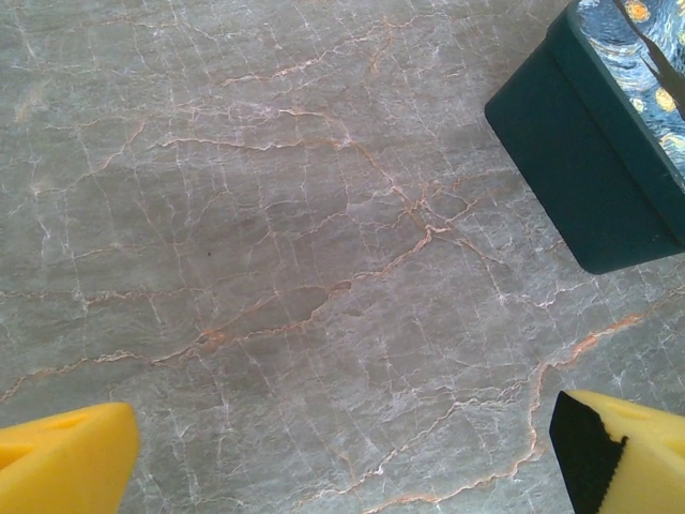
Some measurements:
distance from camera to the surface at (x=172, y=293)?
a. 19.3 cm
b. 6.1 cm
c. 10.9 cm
a. 19.3 cm
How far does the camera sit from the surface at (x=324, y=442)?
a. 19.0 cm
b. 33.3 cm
a. 19.0 cm
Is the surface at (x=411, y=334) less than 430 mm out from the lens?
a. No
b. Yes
b. Yes
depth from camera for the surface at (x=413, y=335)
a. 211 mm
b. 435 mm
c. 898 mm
a. 211 mm
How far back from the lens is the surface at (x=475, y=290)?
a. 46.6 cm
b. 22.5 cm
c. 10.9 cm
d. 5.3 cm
b. 22.5 cm
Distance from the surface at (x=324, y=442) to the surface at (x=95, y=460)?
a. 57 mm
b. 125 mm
b. 125 mm
